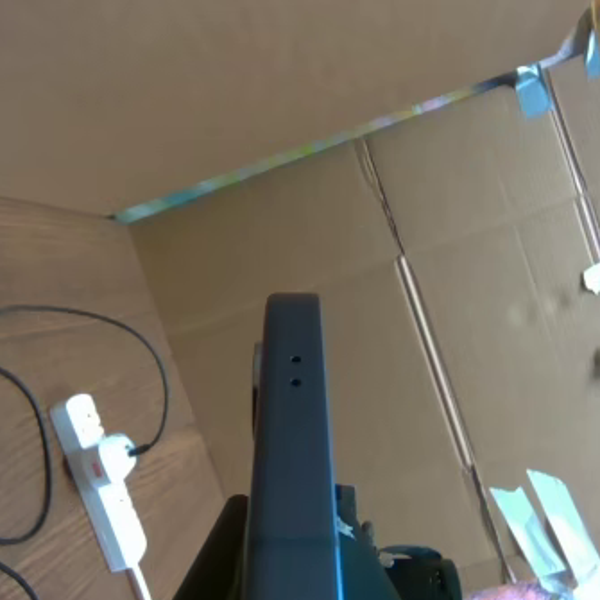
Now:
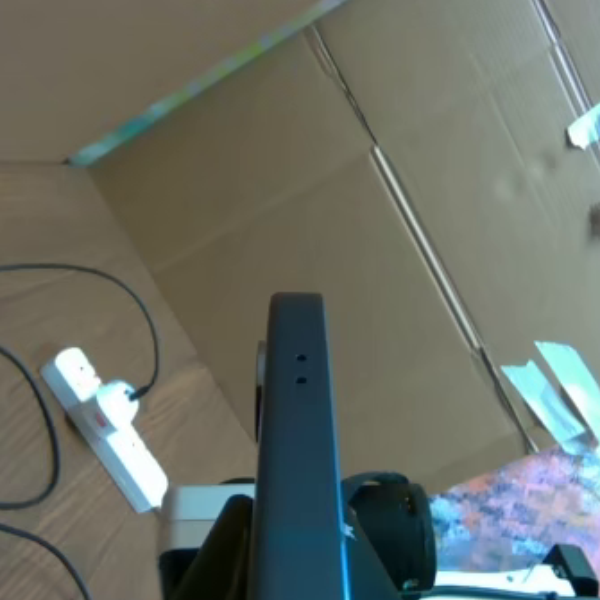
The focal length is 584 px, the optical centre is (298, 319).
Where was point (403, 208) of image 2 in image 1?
[419, 318]
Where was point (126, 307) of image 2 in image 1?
[139, 363]
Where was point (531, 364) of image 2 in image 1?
[519, 491]
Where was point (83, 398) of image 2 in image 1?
[85, 445]
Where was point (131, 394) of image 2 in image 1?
[131, 450]
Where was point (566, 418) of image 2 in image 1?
[548, 552]
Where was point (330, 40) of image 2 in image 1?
[377, 154]
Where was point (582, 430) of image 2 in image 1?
[563, 568]
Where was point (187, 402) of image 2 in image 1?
[177, 466]
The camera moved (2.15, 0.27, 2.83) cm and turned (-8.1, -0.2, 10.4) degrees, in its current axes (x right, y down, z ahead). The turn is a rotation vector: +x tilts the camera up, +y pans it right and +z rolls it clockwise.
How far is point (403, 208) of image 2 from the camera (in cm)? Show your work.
Same point in image 1: (419, 318)
Lens distortion: small
Corrected for the turn = (419, 318) rotated by (8.1, 0.2, -10.4) degrees = (413, 213)
Disparity in x = 413 - 403 = 10 px
Pixels from centre = 413 - 298 = 115 px
Depth = (focal length × move right - pixels from centre × move ahead) / disparity = (584 × 2.15 - 115 × 2.83) / 10 = (1255.6 - 325.45) / 10 = 930.15 / 10 = 93.0 cm
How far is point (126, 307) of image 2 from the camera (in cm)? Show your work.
Same point in image 1: (139, 363)
Lens distortion: small
Corrected for the turn = (139, 363) rotated by (8.1, 0.2, -10.4) degrees = (145, 308)
Disparity in x = 145 - 126 = 19 px
Pixels from centre = 145 - 298 = -153 px
Depth = (focal length × move right - pixels from centre × move ahead) / disparity = (584 × 2.15 - (-153) × 2.83) / 19 = (1255.6 - (-432.99)) / 19 = 1688.59 / 19 = 88.9 cm
